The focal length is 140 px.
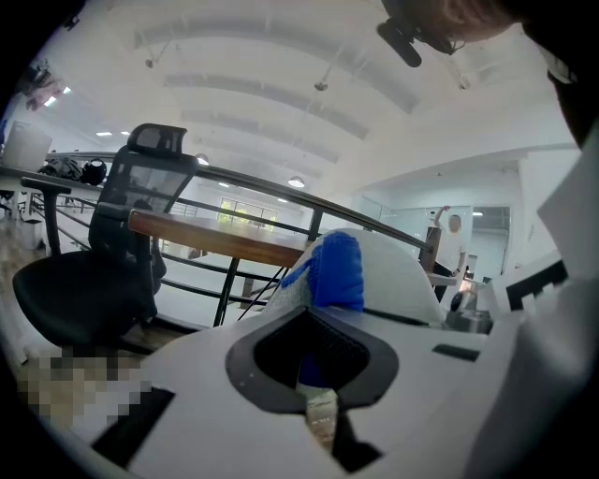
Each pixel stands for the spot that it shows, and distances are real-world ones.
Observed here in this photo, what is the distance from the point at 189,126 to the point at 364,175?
17.656ft

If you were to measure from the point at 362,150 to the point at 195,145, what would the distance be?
5616 millimetres

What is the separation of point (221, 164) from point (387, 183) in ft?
20.012

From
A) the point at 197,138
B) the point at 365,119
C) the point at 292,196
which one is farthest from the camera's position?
the point at 197,138

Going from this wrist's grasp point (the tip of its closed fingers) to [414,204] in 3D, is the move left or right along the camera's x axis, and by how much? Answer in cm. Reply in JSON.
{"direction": "right", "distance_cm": 313.7}

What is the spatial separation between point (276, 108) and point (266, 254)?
13.328 ft

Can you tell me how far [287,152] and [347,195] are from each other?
8.068 feet

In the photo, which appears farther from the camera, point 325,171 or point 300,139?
point 325,171

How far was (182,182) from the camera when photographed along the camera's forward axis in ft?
1.653

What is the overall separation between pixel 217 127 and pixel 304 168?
10.653 feet

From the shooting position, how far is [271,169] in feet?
17.307

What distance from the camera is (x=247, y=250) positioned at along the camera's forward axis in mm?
170

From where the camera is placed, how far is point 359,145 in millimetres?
3206

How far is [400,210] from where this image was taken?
3.824 metres

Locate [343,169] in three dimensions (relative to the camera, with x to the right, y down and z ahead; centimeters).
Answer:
(121.3, -203.5, 383.8)

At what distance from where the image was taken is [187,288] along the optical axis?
71.0cm

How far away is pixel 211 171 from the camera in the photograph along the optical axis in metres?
0.675

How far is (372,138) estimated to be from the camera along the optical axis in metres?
2.745

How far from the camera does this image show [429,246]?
4.423 feet

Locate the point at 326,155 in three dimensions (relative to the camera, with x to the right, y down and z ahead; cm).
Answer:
(74.7, -265.3, 410.3)

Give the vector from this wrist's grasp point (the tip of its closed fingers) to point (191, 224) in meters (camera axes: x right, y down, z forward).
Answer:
(-0.144, -0.071, 0.036)

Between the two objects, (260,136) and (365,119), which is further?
(260,136)

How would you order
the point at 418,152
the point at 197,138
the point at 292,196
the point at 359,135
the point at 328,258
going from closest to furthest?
the point at 328,258, the point at 292,196, the point at 418,152, the point at 359,135, the point at 197,138

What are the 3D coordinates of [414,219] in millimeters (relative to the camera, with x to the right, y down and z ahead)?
(3111, -542, 3340)

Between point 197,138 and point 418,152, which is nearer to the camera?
point 418,152

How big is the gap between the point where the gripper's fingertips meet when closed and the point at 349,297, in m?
0.036
